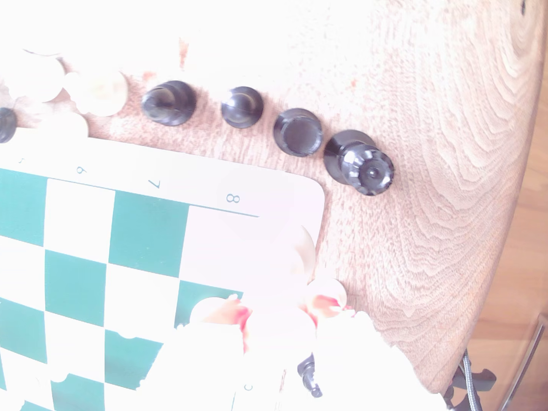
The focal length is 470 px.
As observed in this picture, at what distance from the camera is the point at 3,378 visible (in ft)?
0.777

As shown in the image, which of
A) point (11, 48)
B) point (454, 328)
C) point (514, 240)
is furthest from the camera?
point (514, 240)

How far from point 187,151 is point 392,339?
13.8 cm

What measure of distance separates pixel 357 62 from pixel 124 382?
0.675 feet

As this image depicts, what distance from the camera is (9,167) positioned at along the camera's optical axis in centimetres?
20.9

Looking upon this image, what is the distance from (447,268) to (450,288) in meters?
0.011

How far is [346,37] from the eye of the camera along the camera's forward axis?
0.199 meters

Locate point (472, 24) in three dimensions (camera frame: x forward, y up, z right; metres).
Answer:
(0.197, 0.091, 0.099)

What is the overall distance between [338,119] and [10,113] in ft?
0.535

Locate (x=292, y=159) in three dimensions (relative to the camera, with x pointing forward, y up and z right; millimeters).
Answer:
(210, 21, 8)

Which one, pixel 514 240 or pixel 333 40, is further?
pixel 514 240

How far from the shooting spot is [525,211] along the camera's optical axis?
82.4 cm

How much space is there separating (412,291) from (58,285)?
182 millimetres

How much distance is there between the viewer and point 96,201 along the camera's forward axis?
0.212 metres

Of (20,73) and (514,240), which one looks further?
(514,240)

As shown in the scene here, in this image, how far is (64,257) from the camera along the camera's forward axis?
21.8cm

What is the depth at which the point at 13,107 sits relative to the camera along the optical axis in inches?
8.01

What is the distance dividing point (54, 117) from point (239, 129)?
0.304 feet

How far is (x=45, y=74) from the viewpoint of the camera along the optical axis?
20.0cm

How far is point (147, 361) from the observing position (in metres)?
0.230

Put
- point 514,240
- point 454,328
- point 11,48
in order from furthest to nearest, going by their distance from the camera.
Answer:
1. point 514,240
2. point 454,328
3. point 11,48

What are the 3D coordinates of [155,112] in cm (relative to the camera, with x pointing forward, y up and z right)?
(16.7, 3.5, -4.4)

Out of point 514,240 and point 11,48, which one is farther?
point 514,240
